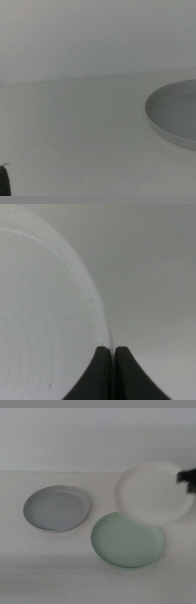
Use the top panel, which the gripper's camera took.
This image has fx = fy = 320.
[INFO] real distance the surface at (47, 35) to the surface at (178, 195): 394 mm
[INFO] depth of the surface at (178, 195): 352 mm
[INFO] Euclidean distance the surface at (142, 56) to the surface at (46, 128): 253 mm
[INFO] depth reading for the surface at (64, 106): 563 mm
